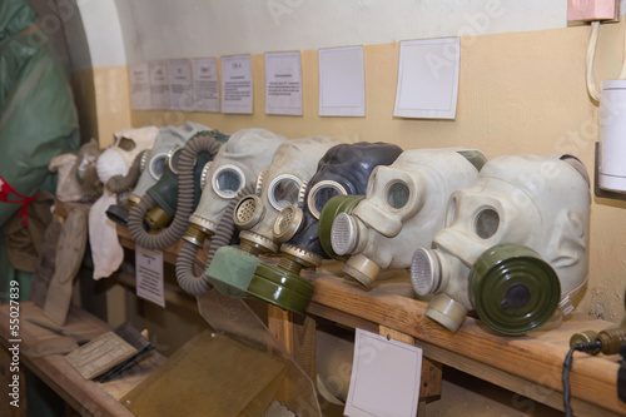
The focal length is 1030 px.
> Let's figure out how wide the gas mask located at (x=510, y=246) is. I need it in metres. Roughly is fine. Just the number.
0.2
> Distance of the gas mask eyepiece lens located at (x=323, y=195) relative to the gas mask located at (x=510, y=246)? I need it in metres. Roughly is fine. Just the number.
0.4
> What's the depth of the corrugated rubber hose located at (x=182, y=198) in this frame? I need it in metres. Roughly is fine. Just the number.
2.0
